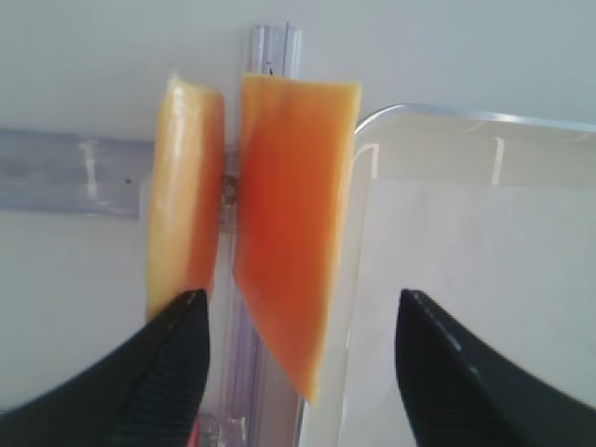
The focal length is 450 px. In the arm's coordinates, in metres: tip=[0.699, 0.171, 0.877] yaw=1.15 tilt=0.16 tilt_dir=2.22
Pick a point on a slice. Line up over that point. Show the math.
Slice: at (299, 125)
Where the gripper would land: (300, 296)
Error right in the image ≈ 0.002 m
Error up in the image ≈ 0.047 m
Image right, in the arm's axes = (cos(yaw), sin(yaw)) = (cos(1.15), sin(1.15)) = (0.408, 0.913)
Image up, in the arm's axes = (-sin(yaw), cos(yaw)) = (-0.913, 0.408)
Move = error right × image right + error up × image up = 0.002 × (0.408, 0.913) + 0.047 × (-0.913, 0.408) = (-0.042, 0.021) m
Target = tip + move = (0.699, 0.171) + (-0.042, 0.021) = (0.657, 0.192) m
Distance to move = √((-0.042)² + 0.021²) = 0.047 m
Already lined up (within 0.02 m)? 0.047 ≥ 0.02, so no
